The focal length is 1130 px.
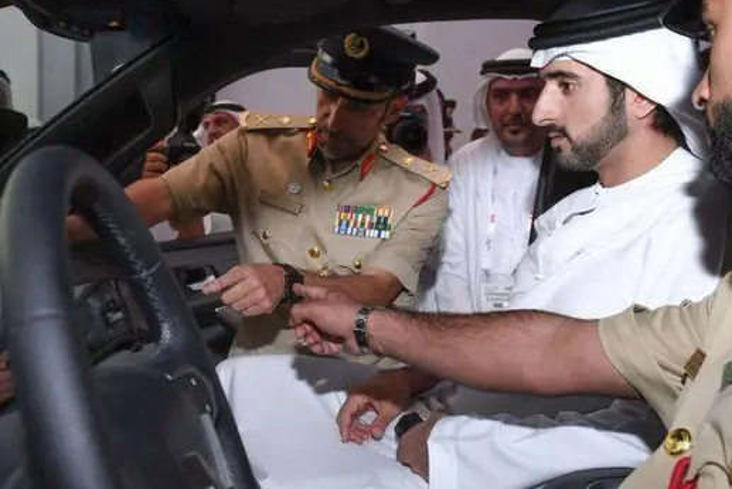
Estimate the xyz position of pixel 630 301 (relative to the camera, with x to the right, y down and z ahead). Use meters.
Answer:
(0.46, 0.10, 1.98)

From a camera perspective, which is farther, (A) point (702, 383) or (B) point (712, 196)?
(B) point (712, 196)

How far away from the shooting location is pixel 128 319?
1544 mm

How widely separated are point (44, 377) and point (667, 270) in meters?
1.48

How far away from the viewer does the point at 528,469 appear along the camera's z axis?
6.08 ft

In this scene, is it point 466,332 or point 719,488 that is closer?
point 719,488

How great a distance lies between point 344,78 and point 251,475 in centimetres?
173

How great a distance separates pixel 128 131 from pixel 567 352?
94 centimetres

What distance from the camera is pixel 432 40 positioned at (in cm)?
702

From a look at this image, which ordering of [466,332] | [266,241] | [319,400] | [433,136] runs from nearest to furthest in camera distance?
[466,332], [319,400], [266,241], [433,136]

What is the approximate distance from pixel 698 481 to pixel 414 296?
5.44 feet

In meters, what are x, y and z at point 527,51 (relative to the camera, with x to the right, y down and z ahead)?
(0.50, -0.60, 3.60)

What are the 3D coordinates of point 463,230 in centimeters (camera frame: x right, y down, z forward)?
(25, -4, 297)

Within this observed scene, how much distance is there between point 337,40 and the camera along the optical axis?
262 centimetres

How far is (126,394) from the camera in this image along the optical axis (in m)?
0.87

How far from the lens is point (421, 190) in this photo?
2895 mm

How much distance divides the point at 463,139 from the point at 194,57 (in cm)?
534

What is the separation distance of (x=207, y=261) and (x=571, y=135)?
5.78 ft

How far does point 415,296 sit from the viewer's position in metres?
2.89

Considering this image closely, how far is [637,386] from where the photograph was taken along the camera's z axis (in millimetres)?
1624

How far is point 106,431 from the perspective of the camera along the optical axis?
68 cm

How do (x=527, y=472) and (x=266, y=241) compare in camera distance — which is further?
(x=266, y=241)

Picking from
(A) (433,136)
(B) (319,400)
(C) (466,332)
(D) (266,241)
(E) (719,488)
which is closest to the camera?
(E) (719,488)
